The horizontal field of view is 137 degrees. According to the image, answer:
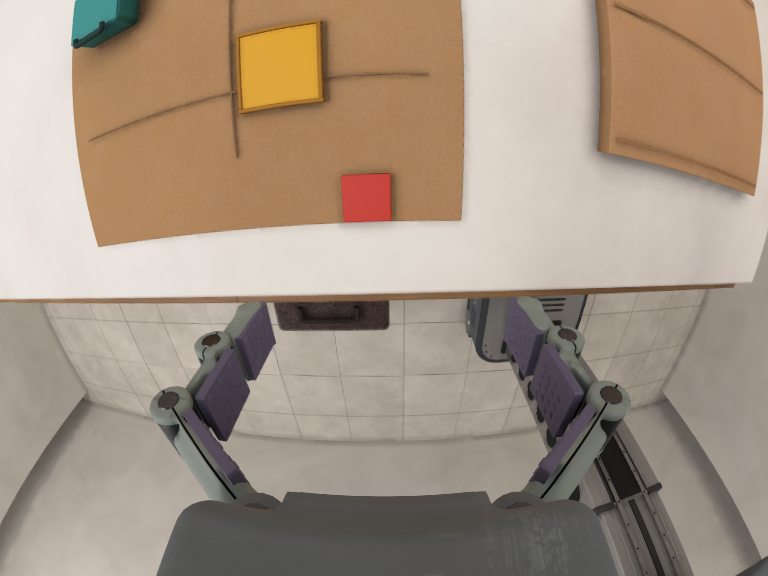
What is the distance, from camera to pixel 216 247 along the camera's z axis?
386mm

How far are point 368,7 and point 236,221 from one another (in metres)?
0.296

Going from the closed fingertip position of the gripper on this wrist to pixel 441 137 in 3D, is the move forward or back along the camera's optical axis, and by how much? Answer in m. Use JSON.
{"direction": "forward", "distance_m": 0.182}

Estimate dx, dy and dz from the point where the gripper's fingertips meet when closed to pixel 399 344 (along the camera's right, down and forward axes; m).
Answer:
(0.066, 0.232, 1.249)

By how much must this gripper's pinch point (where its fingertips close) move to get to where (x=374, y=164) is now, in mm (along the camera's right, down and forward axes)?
(-13, -150, 197)

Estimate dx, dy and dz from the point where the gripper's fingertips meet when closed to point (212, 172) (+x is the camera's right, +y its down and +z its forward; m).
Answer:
(-0.211, -0.155, 0.196)

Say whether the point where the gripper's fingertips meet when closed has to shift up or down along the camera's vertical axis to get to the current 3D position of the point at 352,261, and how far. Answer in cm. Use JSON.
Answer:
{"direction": "up", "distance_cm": 4.7}

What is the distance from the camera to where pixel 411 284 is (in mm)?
410

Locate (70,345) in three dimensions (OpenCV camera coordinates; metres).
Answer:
(-2.239, 0.411, 1.491)

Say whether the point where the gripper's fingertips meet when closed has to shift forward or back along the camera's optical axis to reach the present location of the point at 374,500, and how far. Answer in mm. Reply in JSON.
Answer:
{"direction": "back", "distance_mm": 91}

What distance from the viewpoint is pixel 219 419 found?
0.290 feet

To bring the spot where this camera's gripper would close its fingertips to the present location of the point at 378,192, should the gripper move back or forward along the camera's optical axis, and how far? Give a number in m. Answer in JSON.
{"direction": "forward", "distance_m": 0.204}

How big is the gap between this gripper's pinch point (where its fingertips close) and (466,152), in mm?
270

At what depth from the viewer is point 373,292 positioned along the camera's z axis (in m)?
0.416

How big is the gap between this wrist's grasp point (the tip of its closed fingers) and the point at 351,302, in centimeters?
85.7

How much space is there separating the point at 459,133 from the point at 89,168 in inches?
20.77

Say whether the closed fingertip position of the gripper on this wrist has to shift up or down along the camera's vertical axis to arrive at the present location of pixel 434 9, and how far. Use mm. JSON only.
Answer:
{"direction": "up", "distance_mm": 313}

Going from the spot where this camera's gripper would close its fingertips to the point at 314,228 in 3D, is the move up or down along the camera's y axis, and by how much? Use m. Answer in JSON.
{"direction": "up", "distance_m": 0.086}

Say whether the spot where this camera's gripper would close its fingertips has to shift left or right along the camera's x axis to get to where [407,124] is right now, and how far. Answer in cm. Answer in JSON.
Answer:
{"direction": "right", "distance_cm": 2.3}

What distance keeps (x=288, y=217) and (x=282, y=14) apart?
0.245 m
